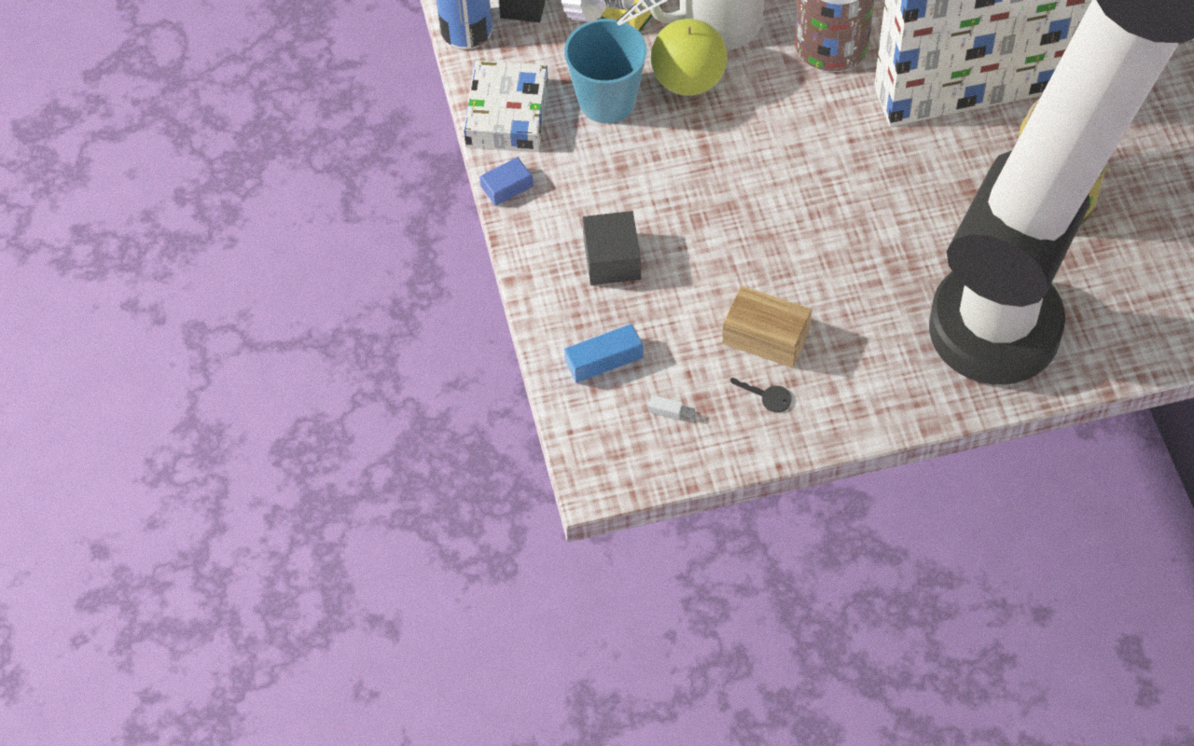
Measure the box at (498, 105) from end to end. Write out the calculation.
Real size ≈ 7.4 cm
Edges: (468, 103), (543, 108)
Apparent size = sqrt((543 - 468)^2 + (108 - 103)^2) = 75 px
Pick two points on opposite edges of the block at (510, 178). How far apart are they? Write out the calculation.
Real size ≈ 4.5 cm
Edges: (485, 191), (527, 170)
Apparent size = sqrt((527 - 485)^2 + (191 - 170)^2) = 47 px
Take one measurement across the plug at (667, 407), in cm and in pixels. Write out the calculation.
Real size ≈ 4.1 cm
Edges: (649, 403), (693, 414)
Apparent size = sqrt((693 - 649)^2 + (414 - 403)^2) = 45 px
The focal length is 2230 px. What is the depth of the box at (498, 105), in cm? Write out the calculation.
Depth = focal length * real size / apparent size = 2230 * 7.4 / 75 = 220.0 cm
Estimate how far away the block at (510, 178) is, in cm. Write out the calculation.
Depth = focal length * real size / apparent size = 2230 * 4.5 / 47 = 213.5 cm
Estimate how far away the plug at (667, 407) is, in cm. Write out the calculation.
Depth = focal length * real size / apparent size = 2230 * 4.1 / 45 = 203.2 cm
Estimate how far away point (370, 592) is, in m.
2.83
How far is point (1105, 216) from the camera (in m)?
2.11
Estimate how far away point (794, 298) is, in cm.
207.2
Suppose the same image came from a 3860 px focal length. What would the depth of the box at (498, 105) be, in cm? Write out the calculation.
Depth = focal length * real size / apparent size = 3860 * 7.4 / 75 = 380.9 cm
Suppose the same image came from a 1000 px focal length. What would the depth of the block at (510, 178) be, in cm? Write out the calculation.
Depth = focal length * real size / apparent size = 1000 * 4.5 / 47 = 95.7 cm
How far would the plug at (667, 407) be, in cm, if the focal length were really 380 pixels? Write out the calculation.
Depth = focal length * real size / apparent size = 380 * 4.1 / 45 = 34.6 cm
